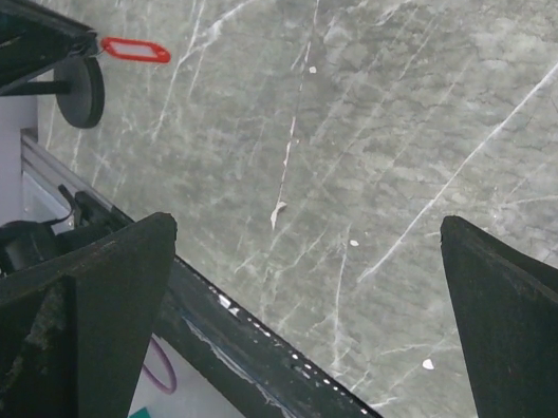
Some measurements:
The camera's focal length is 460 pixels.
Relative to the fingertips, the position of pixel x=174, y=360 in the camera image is lower.
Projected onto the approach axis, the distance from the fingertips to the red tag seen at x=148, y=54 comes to 0.333 meters.
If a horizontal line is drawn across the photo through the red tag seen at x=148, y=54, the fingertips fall below it.
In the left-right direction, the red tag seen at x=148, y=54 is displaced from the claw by 0.187 meters to the left.
